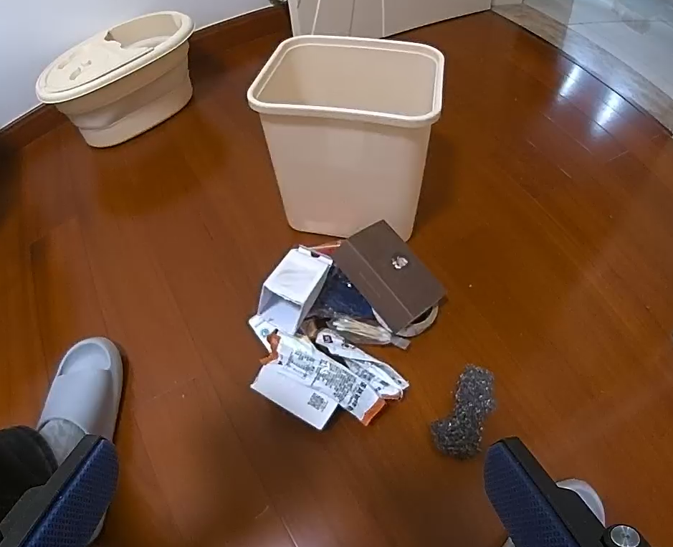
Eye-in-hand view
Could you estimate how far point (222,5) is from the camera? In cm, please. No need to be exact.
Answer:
101 cm
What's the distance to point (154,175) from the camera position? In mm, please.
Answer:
813 mm
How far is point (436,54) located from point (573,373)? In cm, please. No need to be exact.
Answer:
49 cm
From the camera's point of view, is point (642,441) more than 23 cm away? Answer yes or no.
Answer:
Yes
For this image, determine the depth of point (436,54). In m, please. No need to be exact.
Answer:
0.57 m
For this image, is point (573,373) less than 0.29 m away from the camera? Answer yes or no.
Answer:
No
